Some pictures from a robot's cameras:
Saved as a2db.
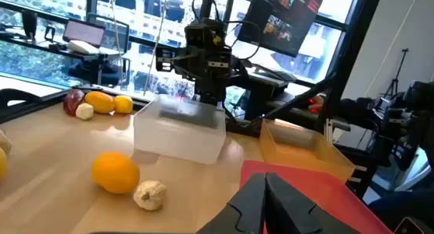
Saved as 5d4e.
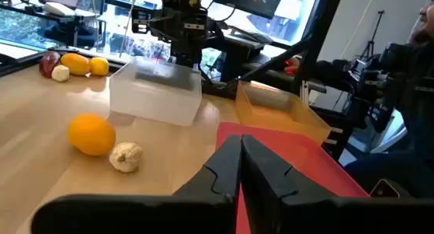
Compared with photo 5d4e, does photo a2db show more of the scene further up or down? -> Up
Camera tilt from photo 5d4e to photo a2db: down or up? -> Up
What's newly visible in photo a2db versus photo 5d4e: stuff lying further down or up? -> Up
